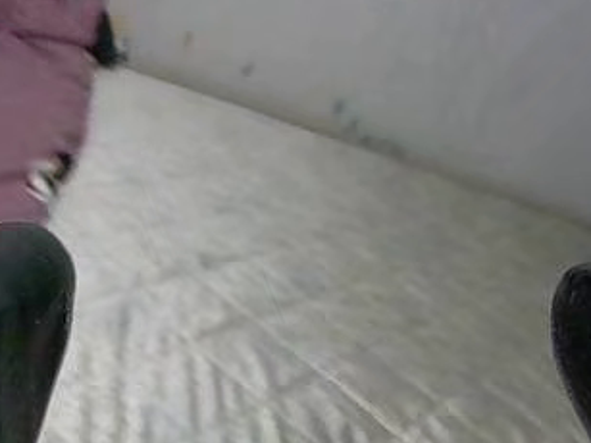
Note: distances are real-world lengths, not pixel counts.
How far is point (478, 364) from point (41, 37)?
31.51 inches

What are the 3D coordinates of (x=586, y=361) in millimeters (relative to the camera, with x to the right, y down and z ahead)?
(36, 17, 98)

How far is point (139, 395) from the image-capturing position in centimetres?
67.0

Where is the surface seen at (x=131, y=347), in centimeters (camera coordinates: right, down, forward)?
(-15.3, 11.7, 72.2)

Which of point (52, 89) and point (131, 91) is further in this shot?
point (131, 91)

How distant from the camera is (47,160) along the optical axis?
0.91 metres

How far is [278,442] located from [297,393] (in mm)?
77

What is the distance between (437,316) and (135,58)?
725 millimetres

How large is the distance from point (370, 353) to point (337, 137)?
0.69 metres

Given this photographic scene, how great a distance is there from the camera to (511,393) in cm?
91.3

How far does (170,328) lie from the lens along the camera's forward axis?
2.526 ft

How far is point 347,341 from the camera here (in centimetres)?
87.5

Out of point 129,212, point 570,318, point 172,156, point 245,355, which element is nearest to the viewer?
point 570,318

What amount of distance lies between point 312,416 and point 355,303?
241 millimetres

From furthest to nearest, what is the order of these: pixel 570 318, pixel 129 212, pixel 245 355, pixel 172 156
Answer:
pixel 172 156 > pixel 129 212 > pixel 245 355 > pixel 570 318

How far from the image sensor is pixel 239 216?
1.04 m

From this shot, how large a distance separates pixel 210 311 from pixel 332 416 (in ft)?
0.56

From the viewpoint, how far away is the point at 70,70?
3.775 feet

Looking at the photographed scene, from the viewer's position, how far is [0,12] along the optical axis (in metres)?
1.19

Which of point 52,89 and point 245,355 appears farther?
point 52,89

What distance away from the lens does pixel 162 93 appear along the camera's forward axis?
1.32 metres

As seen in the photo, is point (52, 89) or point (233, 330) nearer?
point (233, 330)

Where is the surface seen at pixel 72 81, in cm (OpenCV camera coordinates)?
(-32.3, -20.2, 112.0)
